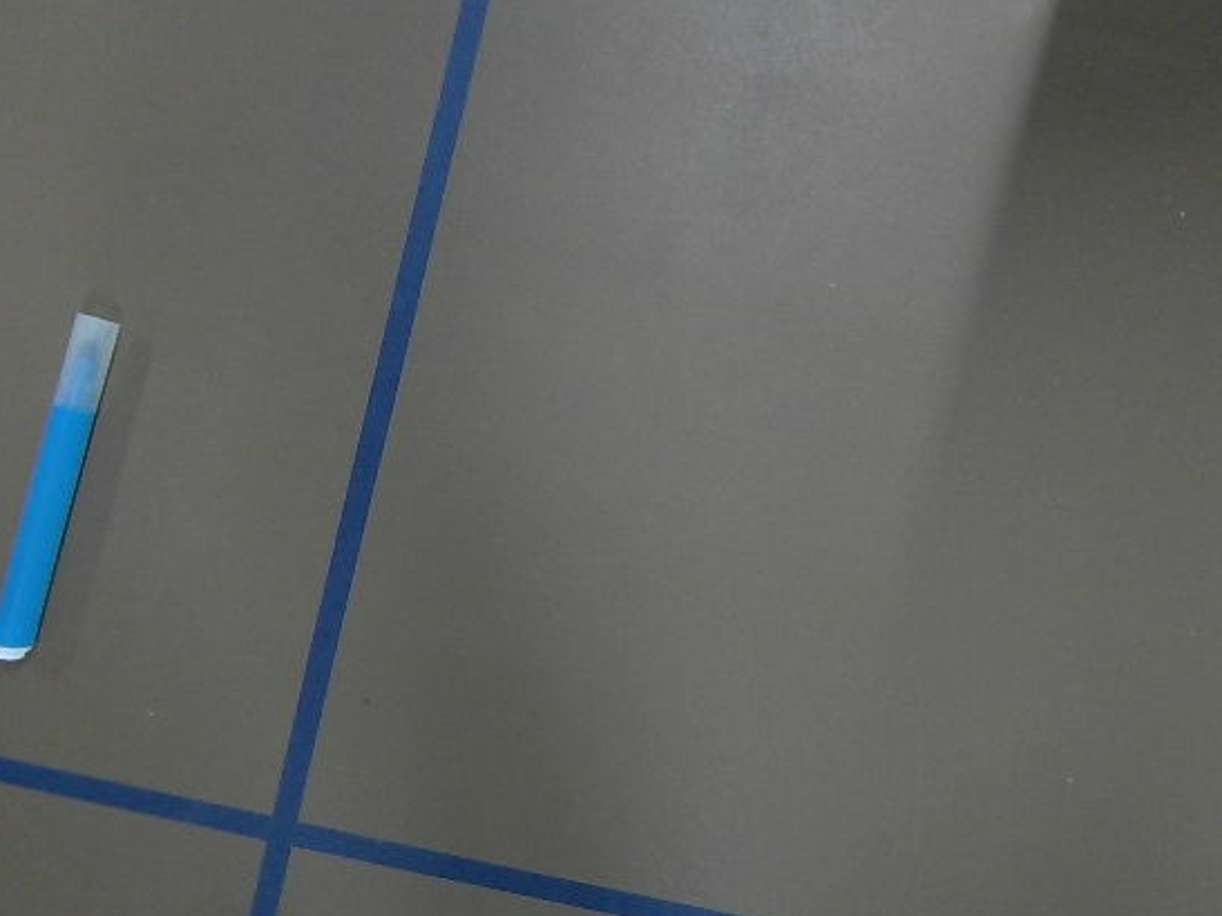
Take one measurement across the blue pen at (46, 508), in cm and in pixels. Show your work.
Physical size ~ 13.3 cm
Edges: (6, 661), (98, 317)
Size in pixels = sqrt((98 - 6)**2 + (661 - 317)**2) = 356 px
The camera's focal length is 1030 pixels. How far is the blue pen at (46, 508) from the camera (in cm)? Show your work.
Distance = focal length * physical size / size in pixels = 1030 * 13.3 / 356 = 38.5 cm
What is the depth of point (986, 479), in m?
0.399
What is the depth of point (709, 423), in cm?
39.7
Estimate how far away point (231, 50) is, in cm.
39.0
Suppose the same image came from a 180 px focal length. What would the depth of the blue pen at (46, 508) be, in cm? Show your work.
Distance = focal length * physical size / size in pixels = 180 * 13.3 / 356 = 6.7 cm
